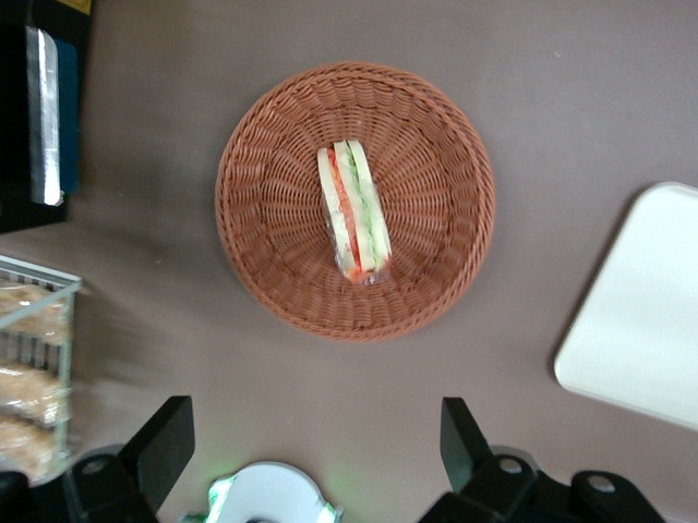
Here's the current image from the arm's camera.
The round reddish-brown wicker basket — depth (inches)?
19.6in
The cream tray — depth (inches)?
19.7in
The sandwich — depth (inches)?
15.9in
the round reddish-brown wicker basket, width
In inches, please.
11.5in
